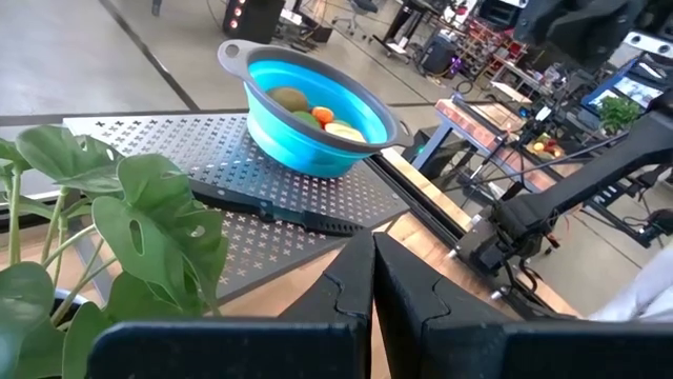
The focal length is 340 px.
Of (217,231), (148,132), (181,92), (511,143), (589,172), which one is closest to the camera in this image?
(217,231)

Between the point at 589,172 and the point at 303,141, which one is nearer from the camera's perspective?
the point at 303,141

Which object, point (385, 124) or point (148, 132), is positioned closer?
point (148, 132)

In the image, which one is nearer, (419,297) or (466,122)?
(419,297)

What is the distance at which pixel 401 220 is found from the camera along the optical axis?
0.691m

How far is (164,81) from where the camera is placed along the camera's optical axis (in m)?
2.212

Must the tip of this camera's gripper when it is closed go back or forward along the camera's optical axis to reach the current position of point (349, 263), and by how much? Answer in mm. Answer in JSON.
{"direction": "back", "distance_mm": 29}

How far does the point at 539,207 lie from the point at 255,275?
53.7 centimetres

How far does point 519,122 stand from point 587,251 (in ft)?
6.719

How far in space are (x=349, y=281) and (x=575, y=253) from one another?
3.766 metres

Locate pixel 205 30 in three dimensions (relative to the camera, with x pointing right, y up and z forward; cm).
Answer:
(-122.7, 149.6, 311.4)

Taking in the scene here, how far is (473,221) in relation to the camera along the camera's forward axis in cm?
80.2

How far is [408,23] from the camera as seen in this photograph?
15.776ft

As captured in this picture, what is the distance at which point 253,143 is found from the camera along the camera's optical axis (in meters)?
0.402

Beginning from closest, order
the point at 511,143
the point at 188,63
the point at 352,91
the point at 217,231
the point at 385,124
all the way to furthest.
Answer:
1. the point at 217,231
2. the point at 385,124
3. the point at 352,91
4. the point at 511,143
5. the point at 188,63

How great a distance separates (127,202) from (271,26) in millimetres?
3565

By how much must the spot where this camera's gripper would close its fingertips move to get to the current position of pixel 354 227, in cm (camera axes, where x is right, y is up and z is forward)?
(0.7, -1.9, 25.8)

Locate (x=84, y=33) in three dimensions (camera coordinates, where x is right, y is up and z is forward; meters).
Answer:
(-1.651, 1.034, 2.187)

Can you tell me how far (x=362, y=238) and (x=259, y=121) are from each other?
302 mm

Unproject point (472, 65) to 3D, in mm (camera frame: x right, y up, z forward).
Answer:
(1773, 1673, 4476)

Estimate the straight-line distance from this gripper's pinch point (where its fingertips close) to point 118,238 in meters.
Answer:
0.114

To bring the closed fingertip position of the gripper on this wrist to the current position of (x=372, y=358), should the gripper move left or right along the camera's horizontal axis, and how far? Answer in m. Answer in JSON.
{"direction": "right", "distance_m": 0.033}

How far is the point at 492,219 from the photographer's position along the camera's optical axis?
0.688 meters

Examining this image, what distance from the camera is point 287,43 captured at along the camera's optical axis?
3.680 metres

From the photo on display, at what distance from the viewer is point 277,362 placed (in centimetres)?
3.5

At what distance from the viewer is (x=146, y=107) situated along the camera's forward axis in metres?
1.934

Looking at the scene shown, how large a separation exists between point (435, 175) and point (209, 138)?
2163 millimetres
